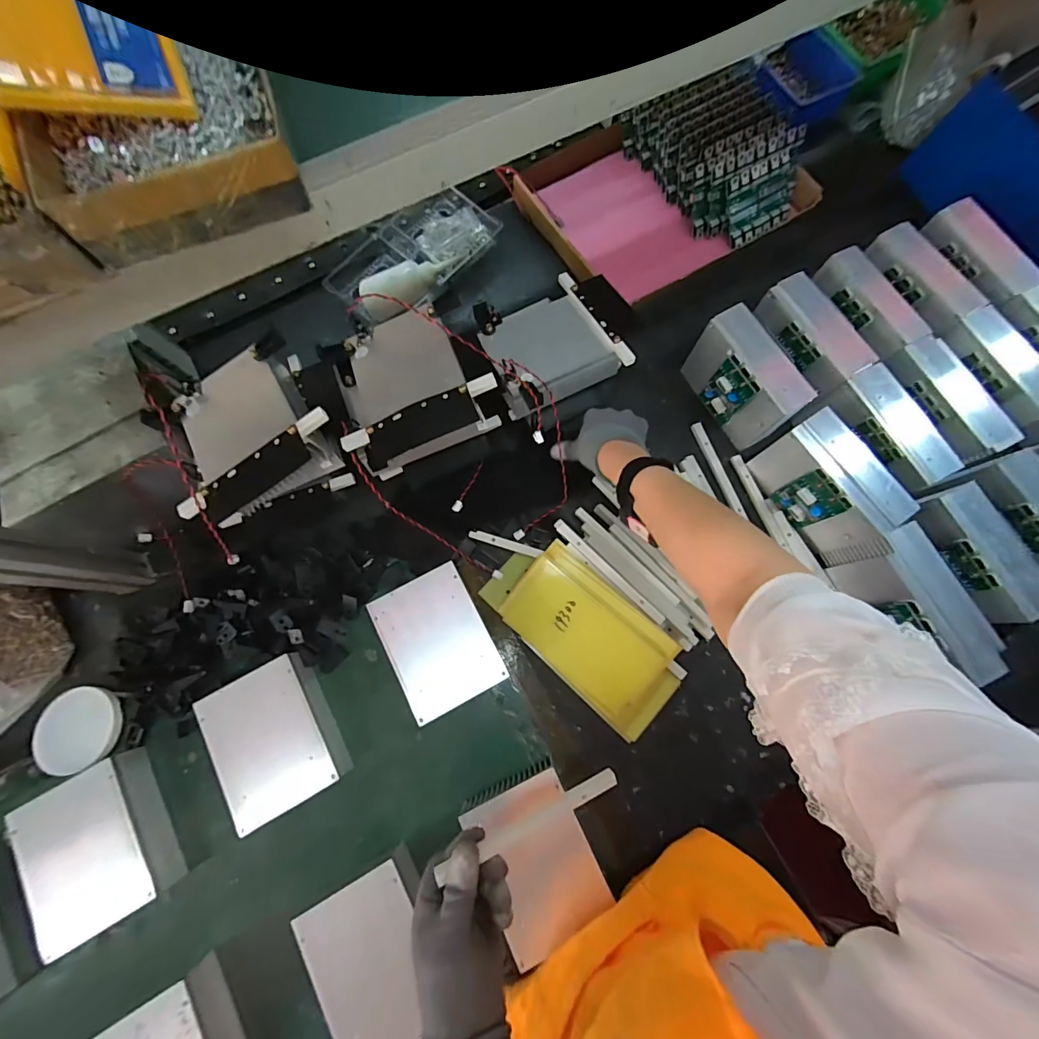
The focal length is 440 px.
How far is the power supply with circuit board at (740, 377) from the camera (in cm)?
61.2
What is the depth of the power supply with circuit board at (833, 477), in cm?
57.3
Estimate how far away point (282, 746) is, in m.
0.52
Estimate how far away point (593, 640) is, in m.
0.57
